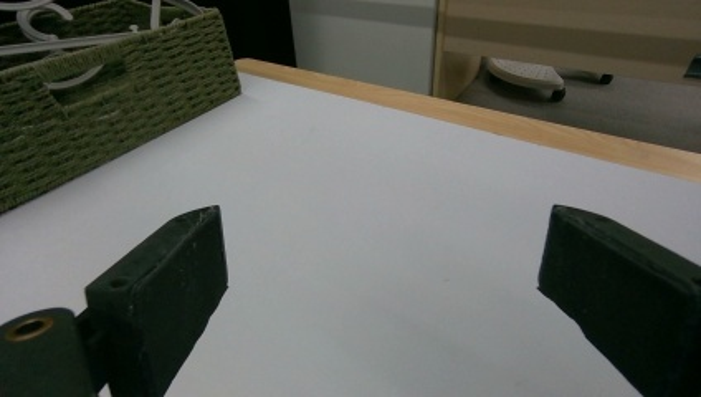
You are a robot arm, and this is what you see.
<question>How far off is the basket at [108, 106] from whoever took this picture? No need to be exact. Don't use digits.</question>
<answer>Forty-one centimetres</answer>
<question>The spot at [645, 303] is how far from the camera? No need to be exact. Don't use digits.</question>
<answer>Seven centimetres</answer>
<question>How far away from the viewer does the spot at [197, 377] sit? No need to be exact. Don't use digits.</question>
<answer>Twenty-three centimetres</answer>
